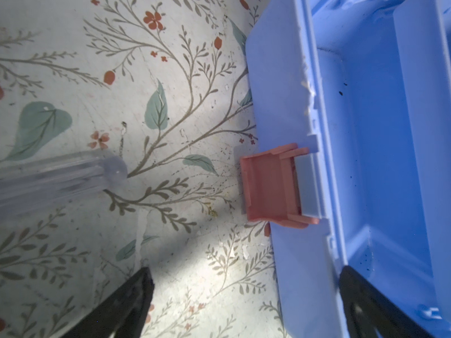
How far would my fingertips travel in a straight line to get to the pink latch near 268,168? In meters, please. 0.061 m
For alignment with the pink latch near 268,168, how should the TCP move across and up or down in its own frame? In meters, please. 0.016 m to the right, then 0.033 m up
